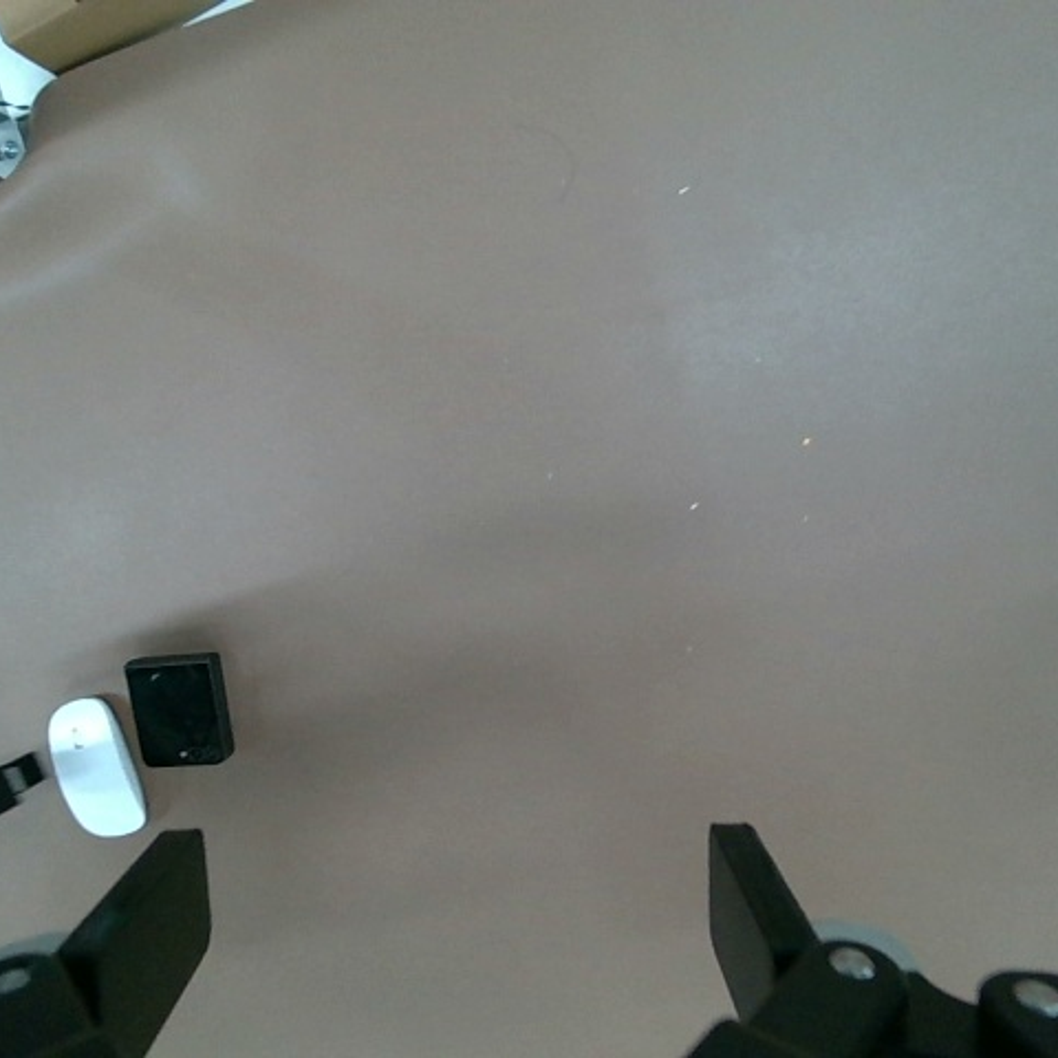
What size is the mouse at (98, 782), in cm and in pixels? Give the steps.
Actual span ≈ 11.3 cm
Endpoints: (69, 701), (118, 836)
Apparent span = √((118 - 69)² + (836 - 701)²) = 144 px
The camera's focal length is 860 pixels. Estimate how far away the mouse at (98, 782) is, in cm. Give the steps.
Depth = focal length × actual span / apparent span = 860 × 11.3 / 144 = 67.5 cm
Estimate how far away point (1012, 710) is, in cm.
55.1
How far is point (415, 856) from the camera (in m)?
0.64
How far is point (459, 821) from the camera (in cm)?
62.8
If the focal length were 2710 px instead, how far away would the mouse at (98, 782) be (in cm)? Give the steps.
Depth = focal length × actual span / apparent span = 2710 × 11.3 / 144 = 212.7 cm
